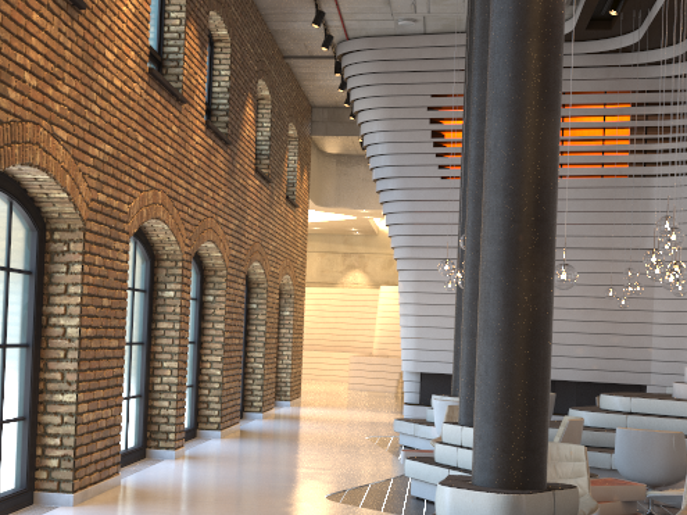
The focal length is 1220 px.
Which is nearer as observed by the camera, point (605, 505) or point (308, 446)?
point (605, 505)

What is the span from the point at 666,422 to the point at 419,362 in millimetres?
6799

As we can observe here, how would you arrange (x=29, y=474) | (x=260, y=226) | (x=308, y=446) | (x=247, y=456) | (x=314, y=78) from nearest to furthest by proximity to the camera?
(x=29, y=474) → (x=247, y=456) → (x=308, y=446) → (x=260, y=226) → (x=314, y=78)

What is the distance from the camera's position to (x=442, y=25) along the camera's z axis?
18.8 meters

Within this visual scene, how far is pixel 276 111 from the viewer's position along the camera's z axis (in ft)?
67.3

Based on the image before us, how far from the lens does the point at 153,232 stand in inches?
503

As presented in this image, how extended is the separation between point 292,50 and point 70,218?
11.7 meters

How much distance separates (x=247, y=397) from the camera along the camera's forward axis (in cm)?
1993

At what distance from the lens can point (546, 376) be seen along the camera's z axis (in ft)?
20.7

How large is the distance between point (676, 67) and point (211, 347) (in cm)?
798

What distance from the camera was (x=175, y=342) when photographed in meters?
13.2

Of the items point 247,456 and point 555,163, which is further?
point 247,456

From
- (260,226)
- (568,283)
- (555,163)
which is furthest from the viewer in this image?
(260,226)

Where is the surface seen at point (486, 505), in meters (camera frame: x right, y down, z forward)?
(0.69, 1.22, 6.04)

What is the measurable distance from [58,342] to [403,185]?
10.7 metres

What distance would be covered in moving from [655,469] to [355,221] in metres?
25.3

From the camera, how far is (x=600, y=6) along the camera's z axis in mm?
17393

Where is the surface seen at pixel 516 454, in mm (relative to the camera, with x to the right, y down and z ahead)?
(859, 987, 6203)

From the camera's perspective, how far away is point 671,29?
17.4 metres

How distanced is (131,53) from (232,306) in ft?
20.8

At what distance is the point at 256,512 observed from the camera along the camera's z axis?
31.6 ft

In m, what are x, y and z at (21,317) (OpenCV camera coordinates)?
(-2.47, 0.46, 9.19)

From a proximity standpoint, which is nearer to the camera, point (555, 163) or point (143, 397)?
point (555, 163)
